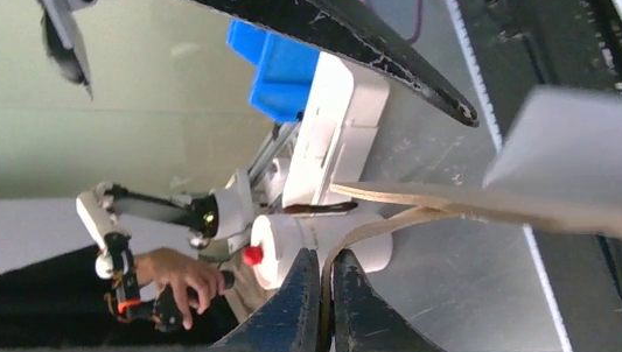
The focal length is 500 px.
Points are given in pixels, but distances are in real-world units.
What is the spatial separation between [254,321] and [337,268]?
0.04 meters

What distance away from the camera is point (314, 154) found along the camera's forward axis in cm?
74.8

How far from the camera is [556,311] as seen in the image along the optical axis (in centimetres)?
41.2

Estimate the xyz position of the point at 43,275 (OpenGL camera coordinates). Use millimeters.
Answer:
(-558, -209, -1061)

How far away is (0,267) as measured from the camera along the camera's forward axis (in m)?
1.88

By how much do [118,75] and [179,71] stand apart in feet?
0.59

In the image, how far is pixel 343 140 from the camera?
650mm

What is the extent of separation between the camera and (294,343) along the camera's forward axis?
0.08m

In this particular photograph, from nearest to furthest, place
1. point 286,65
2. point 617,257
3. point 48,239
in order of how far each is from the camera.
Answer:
1. point 617,257
2. point 286,65
3. point 48,239

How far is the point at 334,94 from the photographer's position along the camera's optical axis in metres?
0.67

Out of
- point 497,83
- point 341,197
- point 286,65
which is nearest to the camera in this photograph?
point 497,83

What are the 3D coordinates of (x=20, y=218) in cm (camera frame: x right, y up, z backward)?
(-113.2, -16.7, -198.9)

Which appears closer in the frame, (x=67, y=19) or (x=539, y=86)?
(x=539, y=86)

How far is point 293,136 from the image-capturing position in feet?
2.95

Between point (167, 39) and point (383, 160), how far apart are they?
1.06m

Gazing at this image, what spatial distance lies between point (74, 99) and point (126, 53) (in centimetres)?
26.2

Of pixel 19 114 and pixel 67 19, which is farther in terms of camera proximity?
pixel 19 114

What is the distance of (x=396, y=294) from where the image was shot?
63.0 centimetres

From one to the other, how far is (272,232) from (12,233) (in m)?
1.77

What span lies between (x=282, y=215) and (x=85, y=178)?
5.421 ft

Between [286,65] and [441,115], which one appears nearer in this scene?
[441,115]

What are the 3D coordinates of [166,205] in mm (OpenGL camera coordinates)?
(-303, -63, -1068)

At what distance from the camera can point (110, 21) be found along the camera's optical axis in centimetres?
139.4
